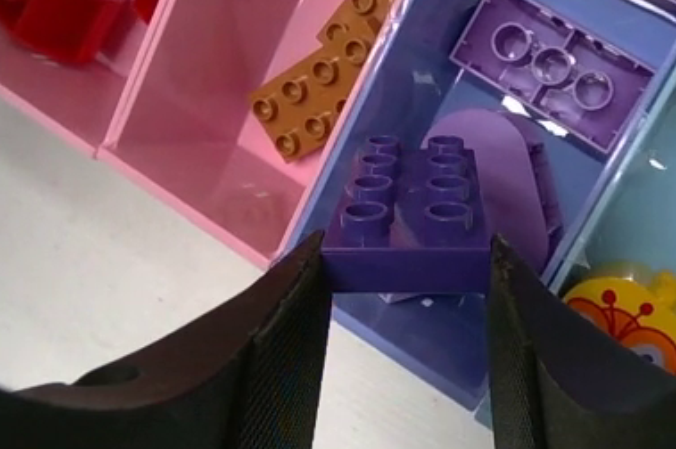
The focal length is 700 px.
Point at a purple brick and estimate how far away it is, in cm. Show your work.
Location: (407, 232)
Opposite edges: (336, 214), (484, 214)
Size in the image = 484 - 336 = 148 px
Actual size ≈ 3.1 cm
Distance from the camera = focal length · actual size / size in the image = 700 · 3.1 / 148 = 14.7 cm
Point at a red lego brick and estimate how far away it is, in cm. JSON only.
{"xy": [57, 6], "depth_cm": 28.1}
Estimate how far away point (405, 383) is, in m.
0.283
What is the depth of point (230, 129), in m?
0.289
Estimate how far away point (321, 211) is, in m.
0.217
